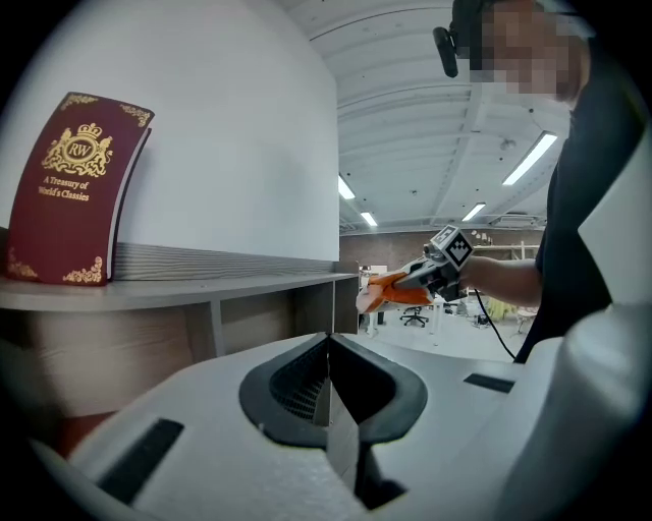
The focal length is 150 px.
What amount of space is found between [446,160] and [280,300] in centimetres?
291.7

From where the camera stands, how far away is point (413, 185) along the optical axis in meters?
2.664

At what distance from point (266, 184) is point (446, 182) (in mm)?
3266

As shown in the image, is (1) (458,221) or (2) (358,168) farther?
(1) (458,221)

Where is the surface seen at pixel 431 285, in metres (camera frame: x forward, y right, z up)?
(0.313, 0.246, -0.064)

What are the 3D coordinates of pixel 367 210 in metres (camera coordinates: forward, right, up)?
(4.051, 1.164, 1.318)

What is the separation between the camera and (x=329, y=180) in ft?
2.341

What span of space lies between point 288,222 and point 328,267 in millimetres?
284

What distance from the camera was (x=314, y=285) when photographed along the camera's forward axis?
1.460 feet

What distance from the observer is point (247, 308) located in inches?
12.76

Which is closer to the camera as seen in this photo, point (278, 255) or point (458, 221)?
point (278, 255)

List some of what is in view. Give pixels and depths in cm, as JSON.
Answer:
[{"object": "tissue pack", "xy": [392, 292], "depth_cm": 32.5}]

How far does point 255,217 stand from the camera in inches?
13.59

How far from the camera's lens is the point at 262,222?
0.364m

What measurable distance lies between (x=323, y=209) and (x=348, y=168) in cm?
214.8

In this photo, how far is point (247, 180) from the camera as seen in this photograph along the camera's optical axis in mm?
319

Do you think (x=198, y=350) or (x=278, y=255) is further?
(x=278, y=255)

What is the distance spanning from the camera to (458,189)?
2412 millimetres
